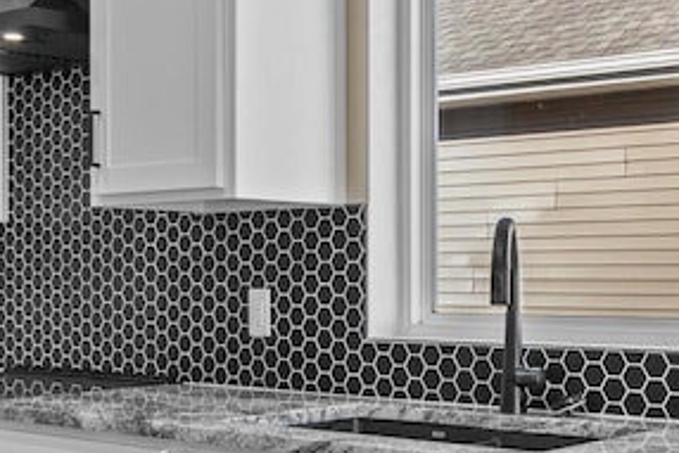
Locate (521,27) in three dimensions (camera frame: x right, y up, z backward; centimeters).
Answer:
(42, 45, -304)

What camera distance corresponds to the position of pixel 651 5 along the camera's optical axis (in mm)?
2810

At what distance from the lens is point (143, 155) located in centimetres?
311

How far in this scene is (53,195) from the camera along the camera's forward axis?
3.89 metres

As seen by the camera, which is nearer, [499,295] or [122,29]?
[499,295]

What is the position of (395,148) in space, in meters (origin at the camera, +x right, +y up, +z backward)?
(0.13, 0.19, -3.19)

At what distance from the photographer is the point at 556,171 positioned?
2.97 metres

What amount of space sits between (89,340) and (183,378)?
406mm

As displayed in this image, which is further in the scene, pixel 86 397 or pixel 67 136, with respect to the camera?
pixel 67 136

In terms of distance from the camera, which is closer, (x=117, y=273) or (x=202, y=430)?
(x=202, y=430)

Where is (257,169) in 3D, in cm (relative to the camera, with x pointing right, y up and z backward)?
(-18, 13, -296)

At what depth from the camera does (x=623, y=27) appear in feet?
9.38

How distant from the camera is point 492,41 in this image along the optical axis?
3.09 metres

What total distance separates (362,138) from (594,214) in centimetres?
59

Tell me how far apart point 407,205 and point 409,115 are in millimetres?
215

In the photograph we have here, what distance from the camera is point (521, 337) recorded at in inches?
109

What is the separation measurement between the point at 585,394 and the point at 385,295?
24.3 inches

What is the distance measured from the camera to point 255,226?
132 inches

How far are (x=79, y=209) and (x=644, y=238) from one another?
5.64 ft

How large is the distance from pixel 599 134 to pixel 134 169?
1071mm

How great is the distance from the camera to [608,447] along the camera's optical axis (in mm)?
2212

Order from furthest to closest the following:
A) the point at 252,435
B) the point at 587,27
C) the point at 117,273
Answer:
1. the point at 117,273
2. the point at 587,27
3. the point at 252,435

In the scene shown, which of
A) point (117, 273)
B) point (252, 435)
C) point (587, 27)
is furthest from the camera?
point (117, 273)
